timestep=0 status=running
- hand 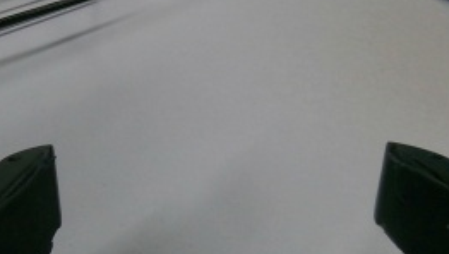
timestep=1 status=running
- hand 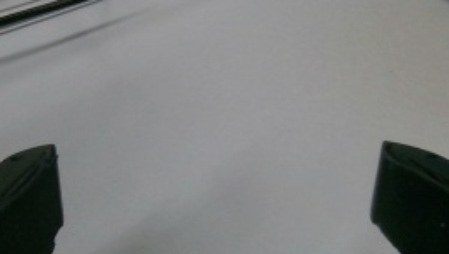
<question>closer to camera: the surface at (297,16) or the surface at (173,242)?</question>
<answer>surface at (173,242)</answer>
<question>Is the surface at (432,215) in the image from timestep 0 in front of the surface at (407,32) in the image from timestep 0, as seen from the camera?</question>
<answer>Yes.</answer>
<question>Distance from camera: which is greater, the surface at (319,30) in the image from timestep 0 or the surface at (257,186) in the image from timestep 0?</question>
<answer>surface at (319,30) in the image from timestep 0</answer>
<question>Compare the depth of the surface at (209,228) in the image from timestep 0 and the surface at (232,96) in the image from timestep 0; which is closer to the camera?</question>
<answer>surface at (209,228) in the image from timestep 0</answer>
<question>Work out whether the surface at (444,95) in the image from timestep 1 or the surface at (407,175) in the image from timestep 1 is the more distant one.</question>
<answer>surface at (444,95) in the image from timestep 1</answer>
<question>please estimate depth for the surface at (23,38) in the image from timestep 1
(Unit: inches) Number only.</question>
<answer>7.2</answer>
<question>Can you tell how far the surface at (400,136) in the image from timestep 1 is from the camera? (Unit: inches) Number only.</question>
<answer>7.5</answer>
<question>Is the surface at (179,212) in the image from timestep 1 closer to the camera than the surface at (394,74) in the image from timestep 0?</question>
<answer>Yes.</answer>
